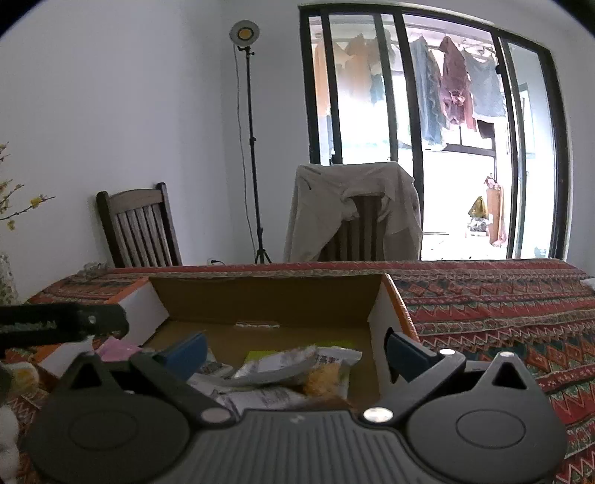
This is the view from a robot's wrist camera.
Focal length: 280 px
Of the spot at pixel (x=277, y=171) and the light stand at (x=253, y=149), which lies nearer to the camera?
Should be the light stand at (x=253, y=149).

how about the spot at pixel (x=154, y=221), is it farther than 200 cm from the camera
no

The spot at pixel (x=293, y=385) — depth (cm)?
I'd say 19.4 cm.

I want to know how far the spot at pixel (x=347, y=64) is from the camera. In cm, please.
Depth: 167.2 cm.

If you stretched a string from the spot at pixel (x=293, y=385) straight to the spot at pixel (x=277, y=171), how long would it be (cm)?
Close to 175.0 cm.

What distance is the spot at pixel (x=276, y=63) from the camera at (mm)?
The camera is 1539 mm from the spot at pixel (x=276, y=63).

